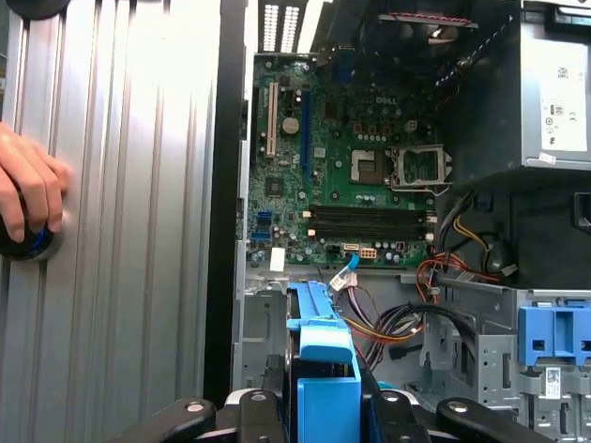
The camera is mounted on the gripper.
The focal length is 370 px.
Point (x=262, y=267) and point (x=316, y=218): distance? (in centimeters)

8.6 centimeters.

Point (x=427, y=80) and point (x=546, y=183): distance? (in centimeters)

18.5 centimeters.

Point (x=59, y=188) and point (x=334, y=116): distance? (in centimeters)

32.2 centimeters.

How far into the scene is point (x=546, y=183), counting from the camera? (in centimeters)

38.7 centimeters.

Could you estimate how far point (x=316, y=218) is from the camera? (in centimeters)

43.3 centimeters.

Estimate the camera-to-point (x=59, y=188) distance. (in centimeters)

40.3 centimeters.

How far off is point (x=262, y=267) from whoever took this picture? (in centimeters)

43.3 centimeters.

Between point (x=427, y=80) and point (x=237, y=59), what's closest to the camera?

Point (x=237, y=59).

